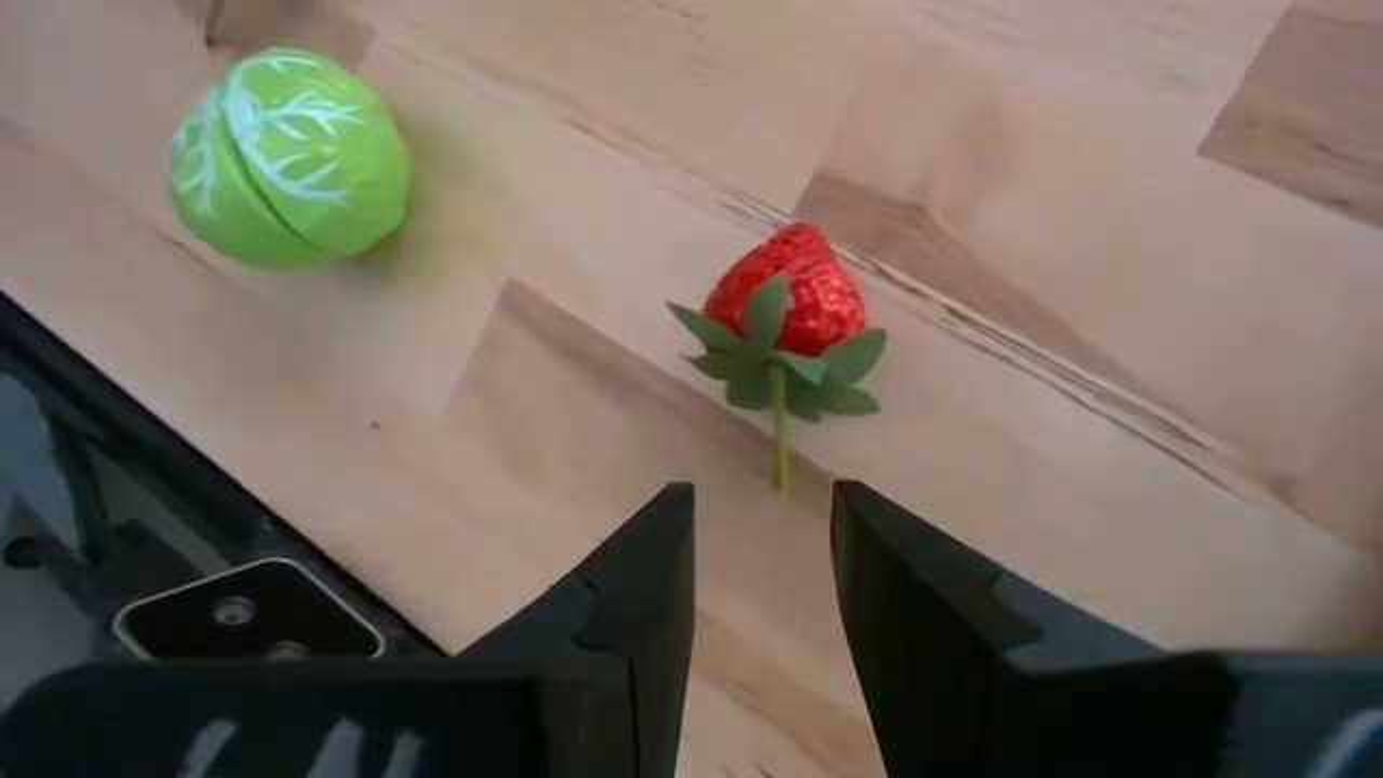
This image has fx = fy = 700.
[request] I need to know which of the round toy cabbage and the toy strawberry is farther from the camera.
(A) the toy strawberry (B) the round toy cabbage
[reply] (B)
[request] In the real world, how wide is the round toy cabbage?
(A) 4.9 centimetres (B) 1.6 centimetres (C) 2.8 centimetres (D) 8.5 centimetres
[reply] (A)
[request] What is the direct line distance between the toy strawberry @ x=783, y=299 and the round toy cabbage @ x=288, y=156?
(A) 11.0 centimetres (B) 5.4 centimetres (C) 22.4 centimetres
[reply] (A)
